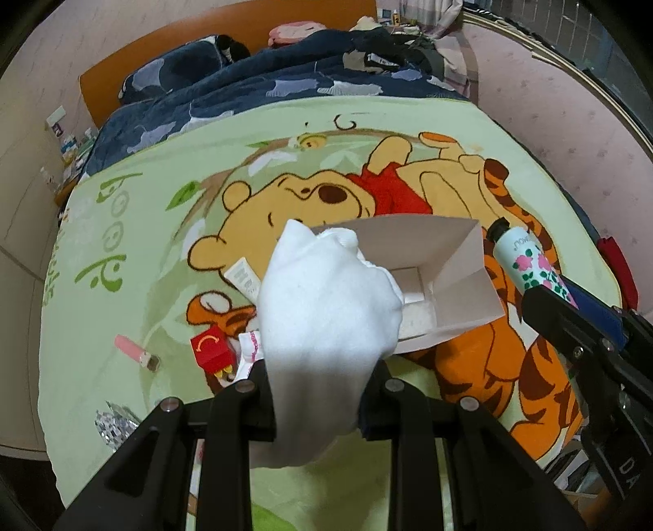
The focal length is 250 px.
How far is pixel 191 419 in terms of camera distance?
0.209ft

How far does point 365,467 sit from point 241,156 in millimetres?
651

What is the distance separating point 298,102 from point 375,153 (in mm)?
339

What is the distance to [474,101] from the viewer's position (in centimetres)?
101.1

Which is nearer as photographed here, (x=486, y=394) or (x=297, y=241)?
(x=297, y=241)

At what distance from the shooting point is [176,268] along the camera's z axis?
40.9cm

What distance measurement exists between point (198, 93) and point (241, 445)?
1.218m

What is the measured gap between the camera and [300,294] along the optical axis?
0.085 meters

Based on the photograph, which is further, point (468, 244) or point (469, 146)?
point (469, 146)

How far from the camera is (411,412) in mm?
64

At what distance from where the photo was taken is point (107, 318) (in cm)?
35.9

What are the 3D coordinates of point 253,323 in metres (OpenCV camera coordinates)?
(-0.099, 0.076, 0.362)

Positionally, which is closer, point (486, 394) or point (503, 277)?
point (486, 394)

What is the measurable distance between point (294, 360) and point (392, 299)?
4.4 cm

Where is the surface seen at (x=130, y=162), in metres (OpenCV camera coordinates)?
(-0.628, -0.367, 0.598)

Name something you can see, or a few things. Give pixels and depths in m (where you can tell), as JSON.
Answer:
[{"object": "open paper box", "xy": [429, 262]}, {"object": "dark blue quilt", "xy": [253, 82], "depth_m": 0.782}, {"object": "green cartoon blanket", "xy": [123, 229], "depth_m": 0.460}, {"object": "little pink stick", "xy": [135, 347], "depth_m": 0.320}, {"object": "small red toy box", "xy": [212, 347], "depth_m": 0.311}]

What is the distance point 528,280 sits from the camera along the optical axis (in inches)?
3.42

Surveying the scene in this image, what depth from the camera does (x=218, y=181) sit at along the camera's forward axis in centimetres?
49.7
